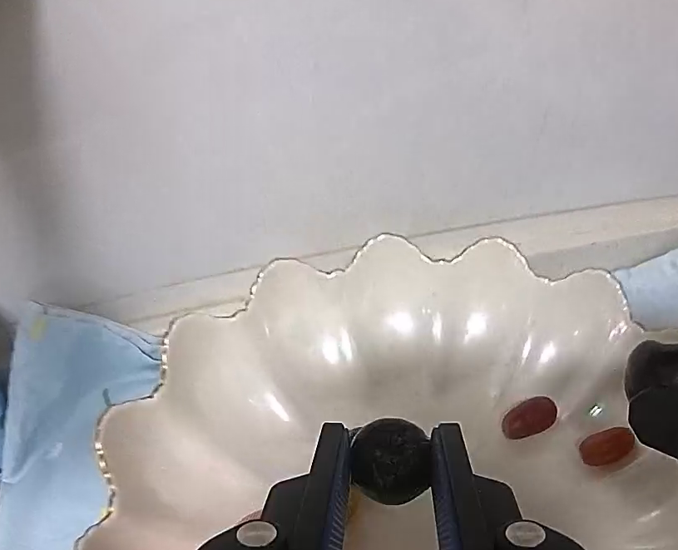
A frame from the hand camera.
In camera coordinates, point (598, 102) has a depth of 273 millimetres.
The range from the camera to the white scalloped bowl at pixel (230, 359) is 251 millimetres.
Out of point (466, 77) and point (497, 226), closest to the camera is point (466, 77).
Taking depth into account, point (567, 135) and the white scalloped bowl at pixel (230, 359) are 235 millimetres apart.
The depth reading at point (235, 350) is 253 millimetres.
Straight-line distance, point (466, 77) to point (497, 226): 104 millimetres.
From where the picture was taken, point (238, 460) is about 237 millimetres away.
